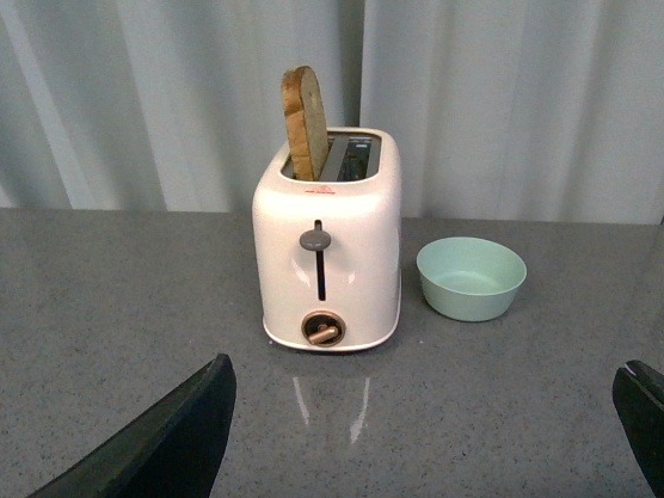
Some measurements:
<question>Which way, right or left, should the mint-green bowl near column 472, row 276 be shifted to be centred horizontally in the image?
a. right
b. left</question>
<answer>b. left</answer>
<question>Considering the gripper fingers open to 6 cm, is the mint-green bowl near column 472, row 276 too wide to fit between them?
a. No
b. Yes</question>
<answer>b. Yes</answer>
